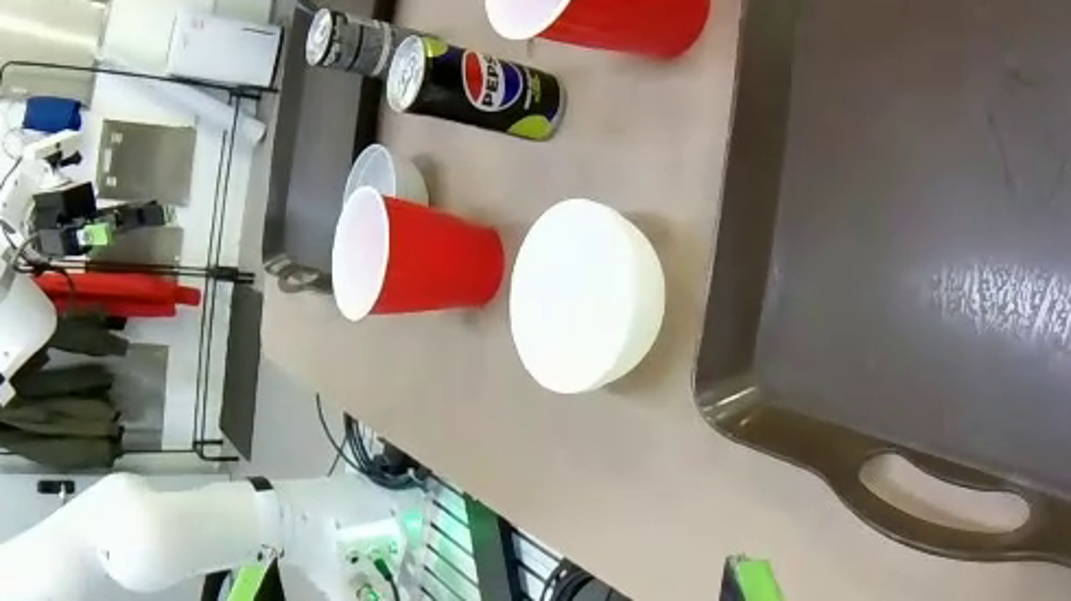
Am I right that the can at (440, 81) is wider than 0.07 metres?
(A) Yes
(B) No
(B)

